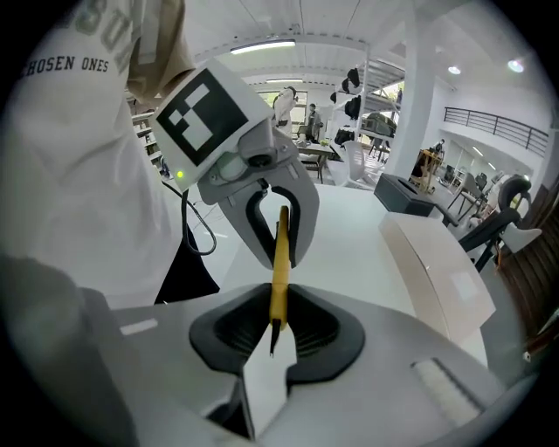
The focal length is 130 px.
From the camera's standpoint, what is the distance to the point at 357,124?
1.119m

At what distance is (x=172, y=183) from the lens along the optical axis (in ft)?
7.554

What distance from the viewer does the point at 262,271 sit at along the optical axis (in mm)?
232

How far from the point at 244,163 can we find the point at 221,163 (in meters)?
0.021

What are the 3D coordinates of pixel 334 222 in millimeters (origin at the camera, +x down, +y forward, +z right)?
(7, 344, 141)

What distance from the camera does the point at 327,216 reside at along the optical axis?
36.4 centimetres

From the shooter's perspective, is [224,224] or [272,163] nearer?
[272,163]

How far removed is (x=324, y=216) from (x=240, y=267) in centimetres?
25.5

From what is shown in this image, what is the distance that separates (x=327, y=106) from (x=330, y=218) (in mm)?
6176

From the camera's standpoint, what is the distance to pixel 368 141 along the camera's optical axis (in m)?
4.659

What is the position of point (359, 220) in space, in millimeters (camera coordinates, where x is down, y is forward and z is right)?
(2, 349, 220)

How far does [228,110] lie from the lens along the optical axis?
0.242 feet

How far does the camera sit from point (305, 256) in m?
0.261

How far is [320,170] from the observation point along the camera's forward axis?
2107 mm

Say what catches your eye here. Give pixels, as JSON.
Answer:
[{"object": "knife", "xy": [280, 271]}]

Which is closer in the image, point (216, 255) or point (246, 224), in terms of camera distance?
point (246, 224)

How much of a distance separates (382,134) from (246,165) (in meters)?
1.807

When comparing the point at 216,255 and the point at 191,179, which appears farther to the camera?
the point at 216,255
